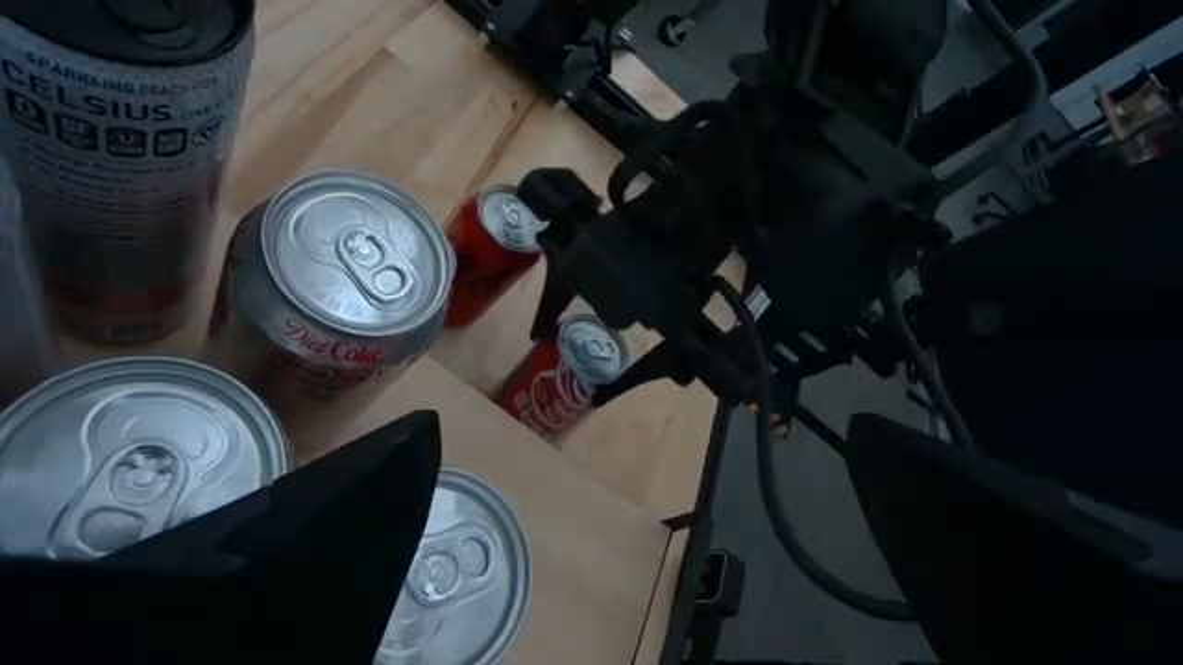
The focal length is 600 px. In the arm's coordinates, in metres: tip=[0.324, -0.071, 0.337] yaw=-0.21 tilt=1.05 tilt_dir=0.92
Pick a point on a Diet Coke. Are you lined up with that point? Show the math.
Diet Coke: at (342, 278)
Where the gripper would land if lowered vertically: (474, 525)
Error right in the image ≈ -0.047 m
Error up in the image ≈ 0.059 m
Image right, in the arm's axes = (cos(yaw), sin(yaw)) = (cos(-0.21), sin(-0.21)) = (0.978, -0.208)
Image up, in the arm's axes = (-sin(yaw), cos(yaw)) = (0.208, 0.978)
Move = error right × image right + error up × image up = -0.047 × (0.978, -0.208) + 0.059 × (0.208, 0.978) = (-0.034, 0.067) m
Goal = tip + move = (0.324, -0.071) + (-0.034, 0.067) = (0.290, -0.004) m
Distance to move = √((-0.034)² + 0.067²) = 0.075 m
Lined up (within 0.02 m)? 0.075 ≥ 0.02, so no
